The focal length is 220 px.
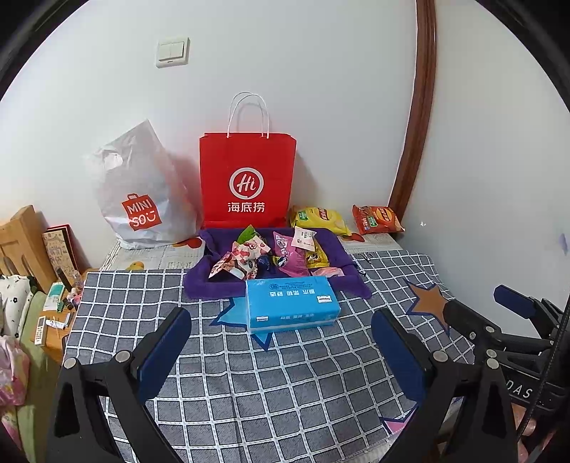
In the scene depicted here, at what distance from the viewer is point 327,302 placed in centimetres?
36.4

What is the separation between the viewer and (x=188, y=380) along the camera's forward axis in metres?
0.27

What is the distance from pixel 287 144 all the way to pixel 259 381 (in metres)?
0.49

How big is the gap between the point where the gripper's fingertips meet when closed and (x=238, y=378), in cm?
23.4

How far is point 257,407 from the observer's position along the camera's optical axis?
250 millimetres

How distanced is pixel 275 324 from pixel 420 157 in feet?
2.46

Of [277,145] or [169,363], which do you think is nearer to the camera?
[169,363]

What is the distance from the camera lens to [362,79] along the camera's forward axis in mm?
497

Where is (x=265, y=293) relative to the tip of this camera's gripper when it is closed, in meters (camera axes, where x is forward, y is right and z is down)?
(0.236, -0.027, 0.043)

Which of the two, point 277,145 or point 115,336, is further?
point 277,145

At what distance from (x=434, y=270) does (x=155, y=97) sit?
0.98 metres

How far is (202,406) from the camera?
237 mm

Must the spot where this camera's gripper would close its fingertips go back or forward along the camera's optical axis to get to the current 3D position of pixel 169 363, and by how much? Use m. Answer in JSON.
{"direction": "back", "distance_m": 0.052}

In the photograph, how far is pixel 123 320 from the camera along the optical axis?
327 mm

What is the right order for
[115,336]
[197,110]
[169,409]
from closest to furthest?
1. [169,409]
2. [115,336]
3. [197,110]

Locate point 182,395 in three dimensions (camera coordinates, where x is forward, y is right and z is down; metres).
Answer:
(0.244, -0.145, 0.218)

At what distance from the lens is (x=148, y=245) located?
515mm

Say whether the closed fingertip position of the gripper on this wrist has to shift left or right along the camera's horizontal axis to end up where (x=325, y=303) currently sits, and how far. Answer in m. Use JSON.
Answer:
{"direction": "right", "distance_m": 0.077}

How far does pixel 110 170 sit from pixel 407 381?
0.56 meters

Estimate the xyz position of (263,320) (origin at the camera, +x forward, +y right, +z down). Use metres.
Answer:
(0.334, -0.027, 0.115)

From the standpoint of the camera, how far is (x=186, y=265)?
48.5cm

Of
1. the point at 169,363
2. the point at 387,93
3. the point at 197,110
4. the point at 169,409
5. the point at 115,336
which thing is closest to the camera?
the point at 169,363

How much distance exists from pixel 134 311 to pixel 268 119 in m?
0.58

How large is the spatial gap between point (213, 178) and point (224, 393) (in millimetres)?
455

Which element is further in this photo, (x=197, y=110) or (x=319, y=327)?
(x=197, y=110)

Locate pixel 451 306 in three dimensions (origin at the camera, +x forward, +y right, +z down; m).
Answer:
(0.119, 0.123, 0.042)

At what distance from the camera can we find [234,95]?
1.554ft
